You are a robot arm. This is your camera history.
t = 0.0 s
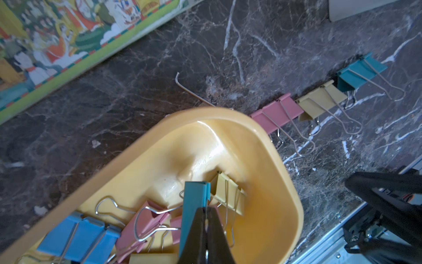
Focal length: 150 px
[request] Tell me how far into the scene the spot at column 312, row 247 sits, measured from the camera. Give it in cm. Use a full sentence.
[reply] Seen from the camera, the spot at column 312, row 247 lies at a depth of 27.9 centimeters.
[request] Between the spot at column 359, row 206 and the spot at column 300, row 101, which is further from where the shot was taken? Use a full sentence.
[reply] Measured from the camera, the farther of the spot at column 300, row 101 and the spot at column 359, row 206 is the spot at column 359, row 206.
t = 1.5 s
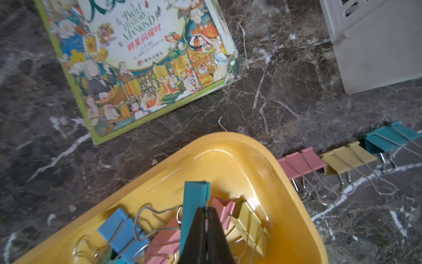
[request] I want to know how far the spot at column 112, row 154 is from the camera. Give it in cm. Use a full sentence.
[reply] The camera is separated from the spot at column 112, row 154 by 17.1 centimeters.
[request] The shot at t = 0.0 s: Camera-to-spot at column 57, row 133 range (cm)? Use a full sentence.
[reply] The spot at column 57, row 133 has a depth from the camera of 11.1 centimeters.
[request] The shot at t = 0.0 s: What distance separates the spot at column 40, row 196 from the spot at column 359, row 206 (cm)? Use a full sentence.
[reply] The vector from the spot at column 40, row 196 to the spot at column 359, row 206 has a length of 47.6 centimeters.
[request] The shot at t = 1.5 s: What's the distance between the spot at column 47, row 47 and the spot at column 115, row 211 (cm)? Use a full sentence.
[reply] The distance of the spot at column 47, row 47 from the spot at column 115, row 211 is about 19.0 centimeters.
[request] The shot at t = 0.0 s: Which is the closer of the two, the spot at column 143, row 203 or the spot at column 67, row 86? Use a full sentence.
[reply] When the spot at column 143, row 203 and the spot at column 67, row 86 are compared by distance to the camera, the closer is the spot at column 67, row 86.
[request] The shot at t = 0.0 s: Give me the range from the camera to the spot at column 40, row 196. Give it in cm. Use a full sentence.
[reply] The camera sees the spot at column 40, row 196 at a depth of 11.9 centimeters.
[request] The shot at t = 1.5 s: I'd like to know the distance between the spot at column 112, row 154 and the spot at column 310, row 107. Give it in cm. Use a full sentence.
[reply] Taking depth into account, the spot at column 112, row 154 and the spot at column 310, row 107 are 24.6 centimeters apart.
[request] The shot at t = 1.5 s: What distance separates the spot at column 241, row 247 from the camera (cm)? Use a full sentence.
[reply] Judging by eye, the spot at column 241, row 247 is 17.4 centimeters from the camera.
